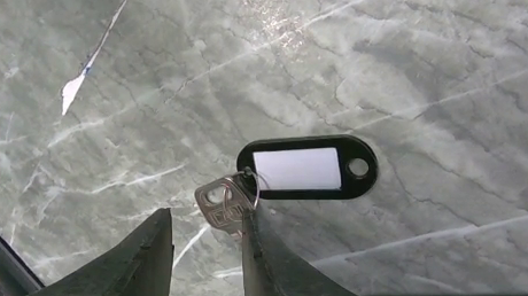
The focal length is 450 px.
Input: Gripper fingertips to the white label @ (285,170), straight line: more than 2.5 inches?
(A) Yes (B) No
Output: B
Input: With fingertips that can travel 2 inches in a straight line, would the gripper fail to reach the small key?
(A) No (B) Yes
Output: A
